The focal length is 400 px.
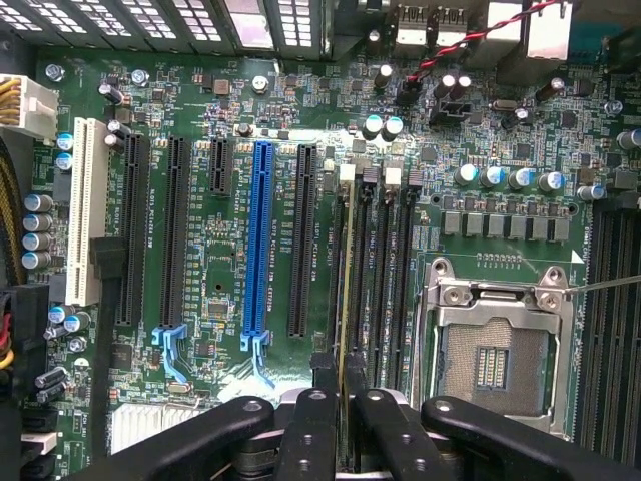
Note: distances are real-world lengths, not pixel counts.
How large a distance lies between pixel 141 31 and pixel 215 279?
0.117 metres

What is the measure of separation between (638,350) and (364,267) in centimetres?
14.0

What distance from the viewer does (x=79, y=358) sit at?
0.196 m

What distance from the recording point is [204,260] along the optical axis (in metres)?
0.194

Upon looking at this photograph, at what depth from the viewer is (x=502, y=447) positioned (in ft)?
0.281

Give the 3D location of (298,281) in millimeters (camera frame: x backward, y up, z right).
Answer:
(-189, -17, -10)

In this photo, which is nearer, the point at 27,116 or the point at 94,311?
the point at 27,116

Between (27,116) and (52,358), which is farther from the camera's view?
(52,358)

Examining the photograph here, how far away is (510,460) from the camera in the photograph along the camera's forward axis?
85 millimetres

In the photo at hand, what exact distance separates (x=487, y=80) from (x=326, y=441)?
0.181m

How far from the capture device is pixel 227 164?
186 mm

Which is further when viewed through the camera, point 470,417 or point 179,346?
point 179,346

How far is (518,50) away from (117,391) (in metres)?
0.245

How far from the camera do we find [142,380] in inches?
7.69

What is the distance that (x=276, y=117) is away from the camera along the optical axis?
192 millimetres

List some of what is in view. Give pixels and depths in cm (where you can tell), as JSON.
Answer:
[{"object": "green motherboard", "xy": [221, 252], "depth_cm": 19.3}, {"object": "ram", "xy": [343, 302]}, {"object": "empty processor socket", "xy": [496, 351], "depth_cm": 19.2}]

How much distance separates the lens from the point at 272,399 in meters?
0.194

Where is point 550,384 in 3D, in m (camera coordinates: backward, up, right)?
(-0.192, -0.068, 0.114)
